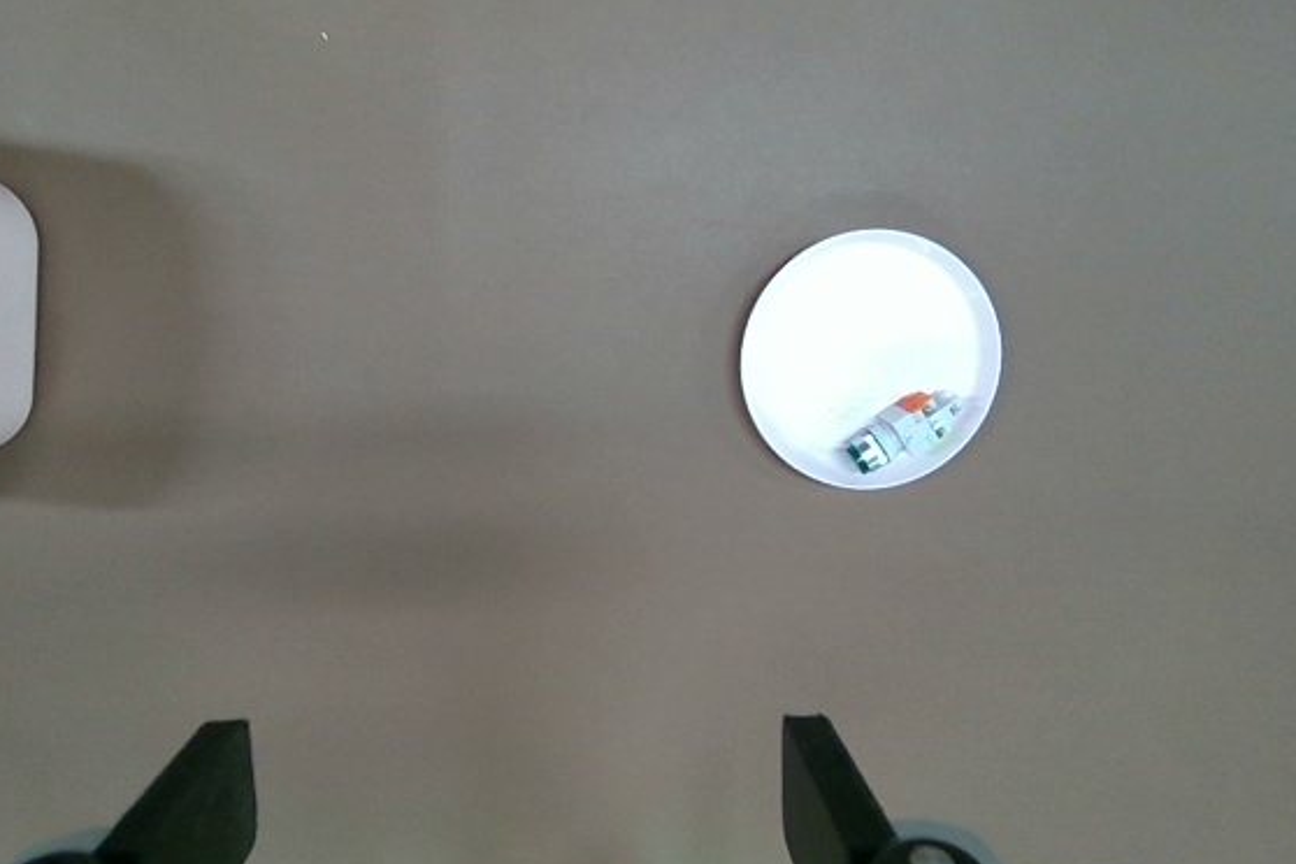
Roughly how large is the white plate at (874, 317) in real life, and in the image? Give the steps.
Real size ~ 18.3 cm
Edges: (870, 231), (870, 488)
Size in the image = 488 - 231 = 257 px
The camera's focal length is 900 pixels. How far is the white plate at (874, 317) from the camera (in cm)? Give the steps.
Depth = focal length * real size / size in the image = 900 * 18.3 / 257 = 64.1 cm
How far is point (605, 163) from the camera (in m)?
0.63
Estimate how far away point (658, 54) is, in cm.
62.0
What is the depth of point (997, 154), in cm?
62.7
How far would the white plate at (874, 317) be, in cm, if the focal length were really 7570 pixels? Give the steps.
Depth = focal length * real size / size in the image = 7570 * 18.3 / 257 = 539.0 cm
